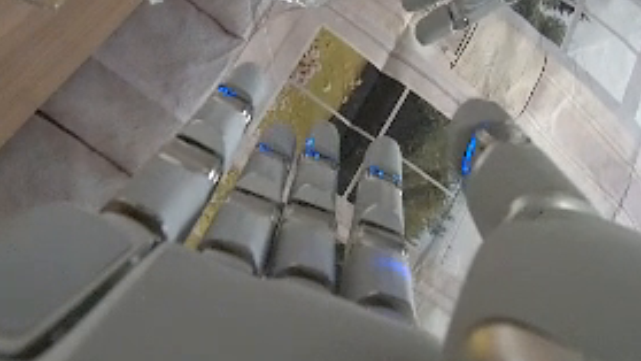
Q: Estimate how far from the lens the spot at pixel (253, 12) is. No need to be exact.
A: around 59 cm
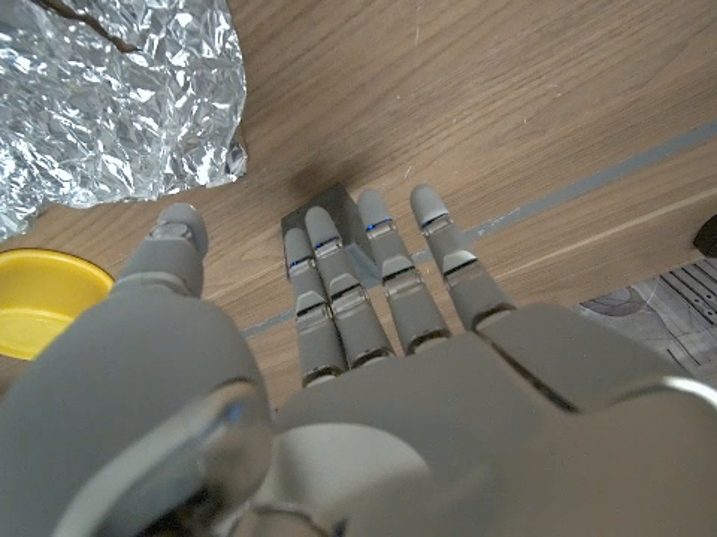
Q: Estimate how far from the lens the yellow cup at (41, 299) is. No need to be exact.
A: around 21 cm
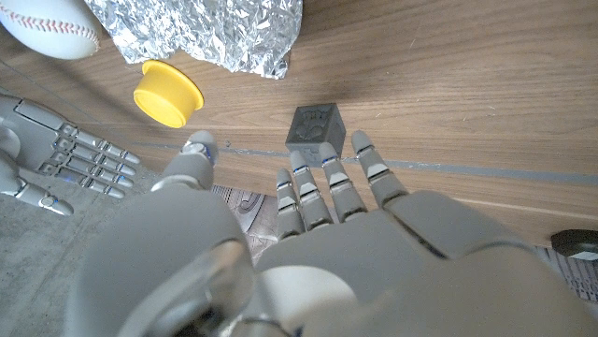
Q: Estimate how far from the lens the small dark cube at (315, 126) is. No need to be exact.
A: around 24 cm
